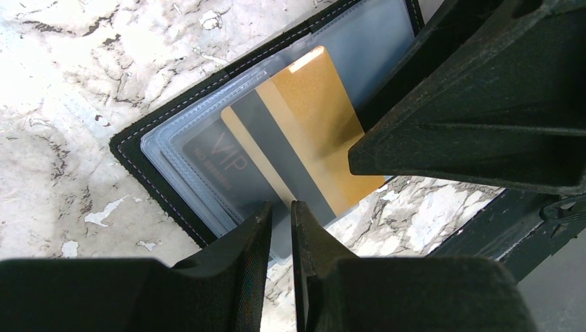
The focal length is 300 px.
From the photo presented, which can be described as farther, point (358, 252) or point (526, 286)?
point (526, 286)

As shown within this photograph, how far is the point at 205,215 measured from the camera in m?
0.14

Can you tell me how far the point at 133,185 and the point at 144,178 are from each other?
0.01 metres

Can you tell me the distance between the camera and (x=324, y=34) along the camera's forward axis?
0.446 ft

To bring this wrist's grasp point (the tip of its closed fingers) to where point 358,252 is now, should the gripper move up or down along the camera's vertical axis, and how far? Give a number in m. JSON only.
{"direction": "down", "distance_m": 0.038}

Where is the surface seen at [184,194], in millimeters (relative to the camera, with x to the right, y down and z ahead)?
(-49, 11, 133)

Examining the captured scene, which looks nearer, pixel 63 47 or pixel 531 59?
pixel 531 59

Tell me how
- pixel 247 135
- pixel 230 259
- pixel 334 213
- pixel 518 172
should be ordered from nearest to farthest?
pixel 230 259, pixel 518 172, pixel 247 135, pixel 334 213

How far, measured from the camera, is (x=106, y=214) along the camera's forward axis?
0.445 ft

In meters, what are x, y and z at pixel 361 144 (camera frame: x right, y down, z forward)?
(0.027, -0.010, 0.123)

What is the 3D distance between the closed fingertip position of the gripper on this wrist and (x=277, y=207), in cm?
0.3

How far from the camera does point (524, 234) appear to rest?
0.890 feet

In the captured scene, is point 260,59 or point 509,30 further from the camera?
point 260,59

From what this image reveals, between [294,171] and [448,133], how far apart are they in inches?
2.75

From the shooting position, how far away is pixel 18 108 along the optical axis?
4.38 inches

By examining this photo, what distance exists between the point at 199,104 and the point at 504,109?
11.4 cm

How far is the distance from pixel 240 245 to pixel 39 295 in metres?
0.06

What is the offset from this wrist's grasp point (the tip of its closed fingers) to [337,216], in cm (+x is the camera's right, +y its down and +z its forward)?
(3.1, 0.8, 2.1)

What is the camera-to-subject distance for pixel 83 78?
0.378 ft

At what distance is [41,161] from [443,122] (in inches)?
6.19

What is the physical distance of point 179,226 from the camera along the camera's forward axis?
0.494 feet

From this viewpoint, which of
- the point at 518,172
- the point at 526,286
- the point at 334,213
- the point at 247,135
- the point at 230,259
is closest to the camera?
the point at 230,259

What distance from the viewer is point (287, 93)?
5.23 inches

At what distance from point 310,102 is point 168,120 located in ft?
0.20

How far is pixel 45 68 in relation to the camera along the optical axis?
11.0 centimetres

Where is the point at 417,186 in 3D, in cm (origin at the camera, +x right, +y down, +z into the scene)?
(8.2, 1.1, 20.2)

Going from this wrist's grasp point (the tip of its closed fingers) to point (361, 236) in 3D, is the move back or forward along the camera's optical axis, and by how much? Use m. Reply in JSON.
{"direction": "forward", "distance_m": 0.051}
